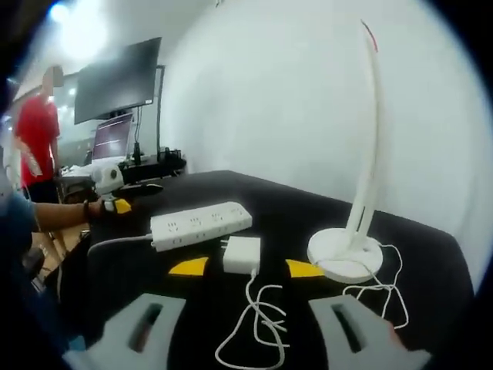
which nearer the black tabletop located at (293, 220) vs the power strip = power strip
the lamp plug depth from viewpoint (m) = 0.215
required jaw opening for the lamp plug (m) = 0.050
